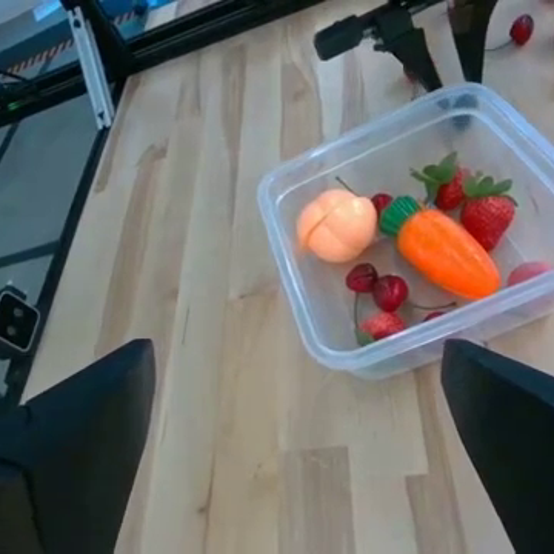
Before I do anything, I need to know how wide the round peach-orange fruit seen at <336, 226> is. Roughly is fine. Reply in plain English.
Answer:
5 cm wide.
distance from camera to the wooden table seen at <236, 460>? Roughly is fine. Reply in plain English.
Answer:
I'd estimate 31 cm.
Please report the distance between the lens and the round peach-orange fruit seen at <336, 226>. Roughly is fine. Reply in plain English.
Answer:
34 cm, roughly.
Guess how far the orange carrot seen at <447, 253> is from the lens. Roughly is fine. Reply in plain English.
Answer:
About 30 cm.
